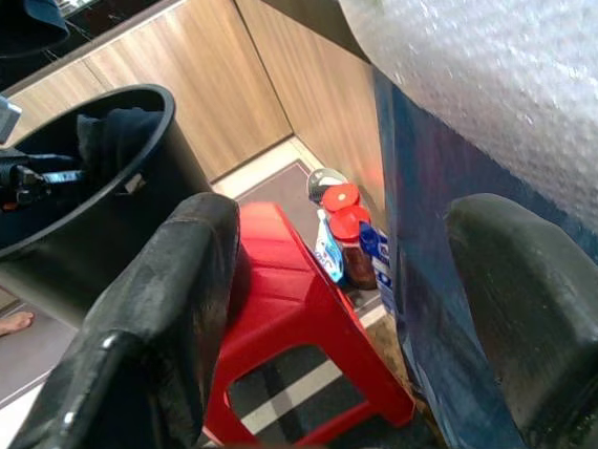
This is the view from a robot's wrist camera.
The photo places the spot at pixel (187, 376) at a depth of 2.5 inches.
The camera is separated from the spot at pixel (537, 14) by 5.6 inches.
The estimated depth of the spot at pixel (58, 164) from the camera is 20.9 inches.
